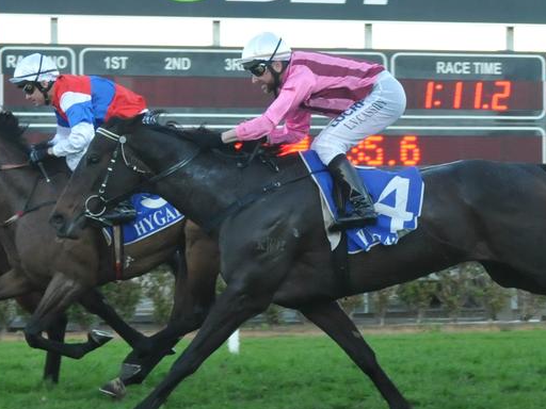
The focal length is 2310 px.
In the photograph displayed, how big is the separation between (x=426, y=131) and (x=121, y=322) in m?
7.50

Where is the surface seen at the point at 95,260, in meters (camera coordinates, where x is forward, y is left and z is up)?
(11.97, 0.92, -0.29)

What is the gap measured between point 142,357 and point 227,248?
7.28 ft

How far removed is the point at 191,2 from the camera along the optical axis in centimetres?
2109

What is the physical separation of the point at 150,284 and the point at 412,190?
9811 millimetres

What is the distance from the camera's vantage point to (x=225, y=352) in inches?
628

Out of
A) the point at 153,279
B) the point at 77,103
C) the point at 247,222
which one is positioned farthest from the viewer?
the point at 153,279

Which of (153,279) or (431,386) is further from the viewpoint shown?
(153,279)

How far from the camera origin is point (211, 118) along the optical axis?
19454 mm

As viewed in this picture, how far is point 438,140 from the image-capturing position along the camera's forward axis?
19992 mm

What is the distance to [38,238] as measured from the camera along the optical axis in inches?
467

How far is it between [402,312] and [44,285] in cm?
1021

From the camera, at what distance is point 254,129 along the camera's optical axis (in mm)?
10164

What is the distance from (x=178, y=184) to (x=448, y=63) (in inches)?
396

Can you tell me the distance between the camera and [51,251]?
464 inches

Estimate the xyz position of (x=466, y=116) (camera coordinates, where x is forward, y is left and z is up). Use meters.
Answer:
(20.22, -1.69, 0.77)

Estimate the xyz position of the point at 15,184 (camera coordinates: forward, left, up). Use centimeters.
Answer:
(1230, 137, 10)

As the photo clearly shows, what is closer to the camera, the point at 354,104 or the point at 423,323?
the point at 354,104

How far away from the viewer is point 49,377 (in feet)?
41.6

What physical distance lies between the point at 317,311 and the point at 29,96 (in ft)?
8.07

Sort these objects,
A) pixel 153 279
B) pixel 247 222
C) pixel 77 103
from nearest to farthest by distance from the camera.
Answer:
pixel 247 222
pixel 77 103
pixel 153 279

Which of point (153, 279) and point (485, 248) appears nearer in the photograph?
point (485, 248)

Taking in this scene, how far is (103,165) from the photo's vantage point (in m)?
10.4
